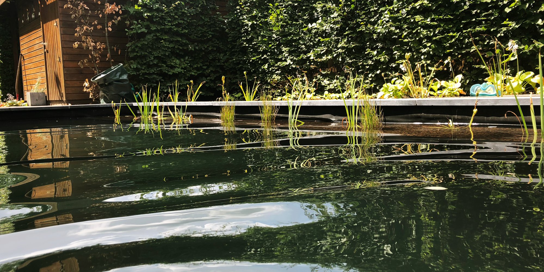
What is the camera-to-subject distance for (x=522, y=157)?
1652 mm

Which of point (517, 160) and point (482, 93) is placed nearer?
point (517, 160)

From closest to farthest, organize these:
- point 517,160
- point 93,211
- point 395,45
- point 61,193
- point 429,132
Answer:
point 93,211, point 61,193, point 517,160, point 429,132, point 395,45

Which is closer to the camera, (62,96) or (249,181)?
(249,181)

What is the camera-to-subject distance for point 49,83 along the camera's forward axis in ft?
31.7

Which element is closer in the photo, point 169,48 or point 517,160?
point 517,160

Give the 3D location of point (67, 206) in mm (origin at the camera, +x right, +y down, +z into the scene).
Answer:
(-627, 215, 1124)

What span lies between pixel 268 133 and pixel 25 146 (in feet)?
6.12

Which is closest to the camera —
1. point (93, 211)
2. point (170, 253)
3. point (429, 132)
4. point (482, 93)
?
point (170, 253)

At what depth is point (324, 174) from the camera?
4.85 feet

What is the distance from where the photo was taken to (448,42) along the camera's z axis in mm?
4902

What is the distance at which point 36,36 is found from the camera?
33.1ft

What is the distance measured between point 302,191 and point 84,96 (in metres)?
9.21

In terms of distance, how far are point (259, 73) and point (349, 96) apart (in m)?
3.03

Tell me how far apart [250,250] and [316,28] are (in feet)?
21.6

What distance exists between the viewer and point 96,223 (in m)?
0.97

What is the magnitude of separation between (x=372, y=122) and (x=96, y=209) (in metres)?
2.39

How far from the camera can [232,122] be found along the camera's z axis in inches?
164

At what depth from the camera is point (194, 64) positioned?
929 cm

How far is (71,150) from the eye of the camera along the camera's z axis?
7.86 ft

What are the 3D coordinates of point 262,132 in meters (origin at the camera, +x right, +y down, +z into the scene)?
(-0.08, -0.03, 3.25)

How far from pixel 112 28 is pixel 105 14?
48 cm

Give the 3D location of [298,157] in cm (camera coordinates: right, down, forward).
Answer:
(14, 11, 193)
